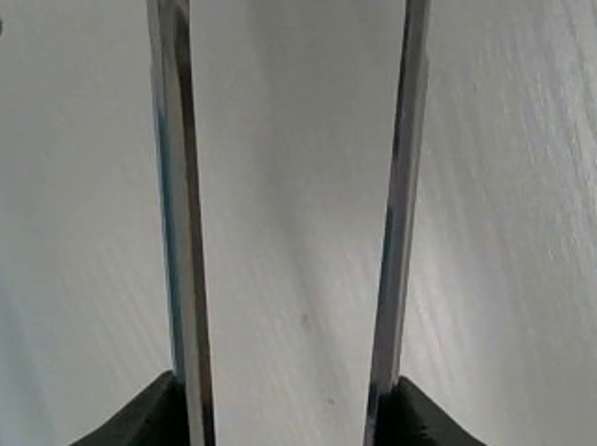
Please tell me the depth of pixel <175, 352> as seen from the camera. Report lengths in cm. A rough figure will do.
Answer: It's roughly 22 cm from the lens.
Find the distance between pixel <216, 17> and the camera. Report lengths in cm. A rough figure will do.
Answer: It's roughly 19 cm from the lens.
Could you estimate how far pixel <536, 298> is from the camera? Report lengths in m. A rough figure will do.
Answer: Close to 0.20 m.
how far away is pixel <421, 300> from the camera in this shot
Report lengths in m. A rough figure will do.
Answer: Depth: 0.21 m.
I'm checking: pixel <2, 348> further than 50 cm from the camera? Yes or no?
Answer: no
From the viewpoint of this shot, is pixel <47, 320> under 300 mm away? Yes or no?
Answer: yes
